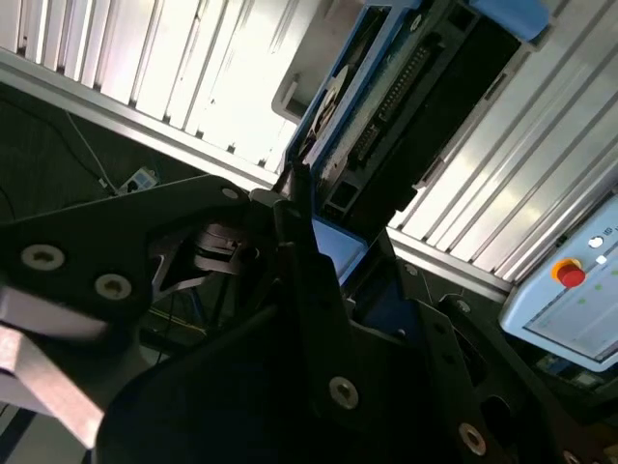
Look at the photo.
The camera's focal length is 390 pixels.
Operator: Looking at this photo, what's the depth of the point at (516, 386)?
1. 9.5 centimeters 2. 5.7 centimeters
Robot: 1.
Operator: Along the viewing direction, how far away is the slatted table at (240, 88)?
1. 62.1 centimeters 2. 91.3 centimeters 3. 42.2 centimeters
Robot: 3.
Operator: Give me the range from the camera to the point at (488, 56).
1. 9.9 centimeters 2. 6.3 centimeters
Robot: 1.
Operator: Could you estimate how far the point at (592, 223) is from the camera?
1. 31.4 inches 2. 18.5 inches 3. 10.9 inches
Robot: 2.
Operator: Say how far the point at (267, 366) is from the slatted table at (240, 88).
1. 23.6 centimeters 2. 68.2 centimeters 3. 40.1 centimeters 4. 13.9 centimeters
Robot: 3.
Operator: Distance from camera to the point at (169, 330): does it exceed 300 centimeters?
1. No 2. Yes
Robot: 1.
